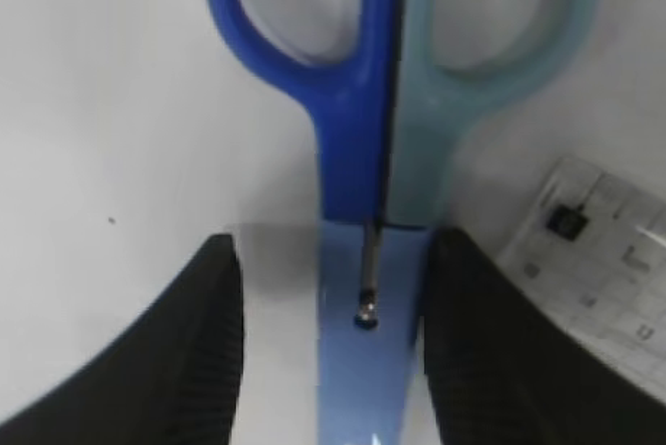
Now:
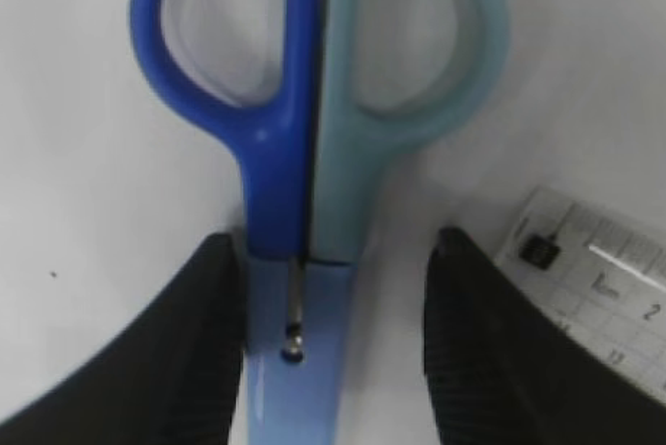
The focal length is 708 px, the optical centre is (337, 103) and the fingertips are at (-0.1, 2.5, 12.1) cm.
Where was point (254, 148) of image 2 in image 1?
[328, 108]
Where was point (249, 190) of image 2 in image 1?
[323, 152]
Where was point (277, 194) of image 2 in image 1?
[351, 156]
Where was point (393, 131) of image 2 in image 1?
[473, 90]
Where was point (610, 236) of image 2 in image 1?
[641, 208]
